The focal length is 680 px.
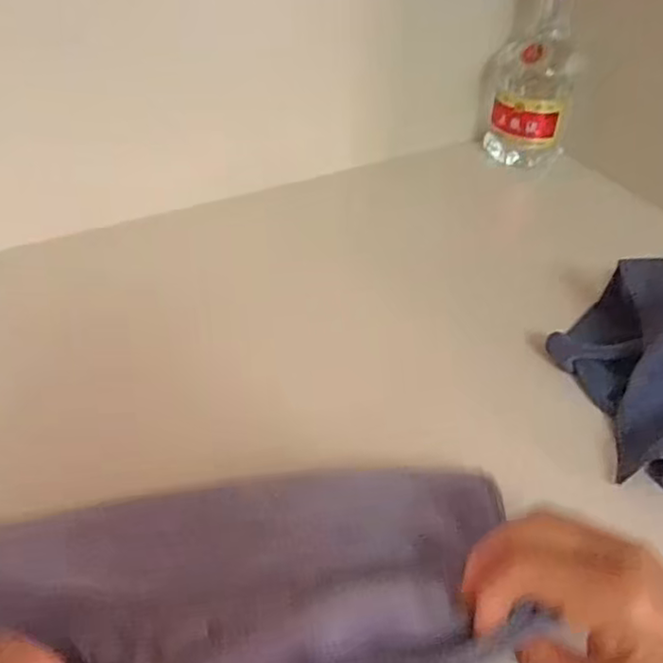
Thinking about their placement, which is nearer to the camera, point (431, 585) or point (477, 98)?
point (431, 585)

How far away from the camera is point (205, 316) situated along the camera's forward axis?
0.858 meters

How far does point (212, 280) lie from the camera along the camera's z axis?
0.869 meters

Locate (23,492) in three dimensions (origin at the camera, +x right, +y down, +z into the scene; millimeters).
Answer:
(-352, 185, 755)

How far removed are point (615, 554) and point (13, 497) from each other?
688 mm

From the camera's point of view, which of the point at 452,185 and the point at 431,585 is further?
the point at 452,185

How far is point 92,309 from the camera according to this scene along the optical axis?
816 millimetres

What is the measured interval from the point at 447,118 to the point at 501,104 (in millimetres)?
79

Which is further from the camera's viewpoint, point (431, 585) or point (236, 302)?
point (236, 302)

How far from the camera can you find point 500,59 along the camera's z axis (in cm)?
77.3

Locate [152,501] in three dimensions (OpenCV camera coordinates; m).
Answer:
(-0.098, 0.094, 0.361)

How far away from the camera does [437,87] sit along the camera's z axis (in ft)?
2.732

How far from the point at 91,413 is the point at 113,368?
60mm

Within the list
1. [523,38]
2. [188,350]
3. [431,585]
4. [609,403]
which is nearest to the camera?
[431,585]

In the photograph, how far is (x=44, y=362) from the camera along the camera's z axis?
0.780m

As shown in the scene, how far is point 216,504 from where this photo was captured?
356mm

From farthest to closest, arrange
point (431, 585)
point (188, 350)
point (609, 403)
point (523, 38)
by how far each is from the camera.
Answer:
point (188, 350)
point (523, 38)
point (609, 403)
point (431, 585)

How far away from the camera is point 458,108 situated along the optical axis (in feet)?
2.726

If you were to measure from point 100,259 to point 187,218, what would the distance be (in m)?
0.118

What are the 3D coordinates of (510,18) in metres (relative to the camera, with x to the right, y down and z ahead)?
(0.191, -0.326, 0.780)

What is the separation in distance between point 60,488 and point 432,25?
2.210 ft

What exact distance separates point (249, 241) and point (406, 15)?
0.307 m

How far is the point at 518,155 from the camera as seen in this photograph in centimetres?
79.8
